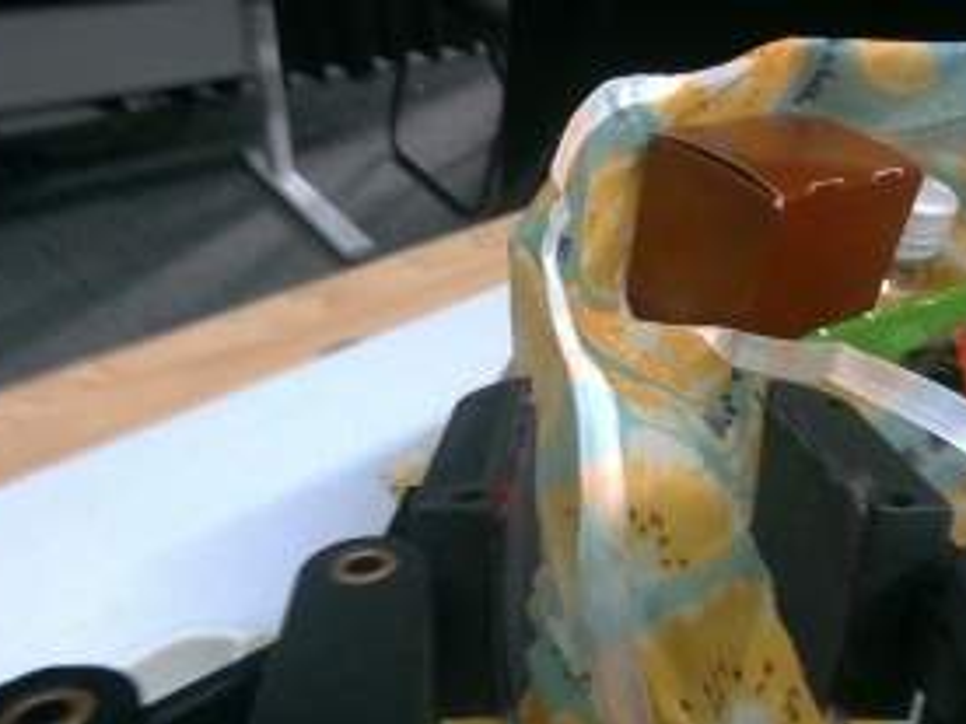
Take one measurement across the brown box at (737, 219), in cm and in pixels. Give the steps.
Physical span ≈ 6.8 cm
Opposite edges: (639, 207), (896, 240)
Apparent span = √((896 − 639)² + (240 − 207)²) = 259 px
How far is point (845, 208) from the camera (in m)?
0.180
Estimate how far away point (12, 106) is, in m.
1.363
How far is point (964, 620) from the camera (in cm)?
6.6
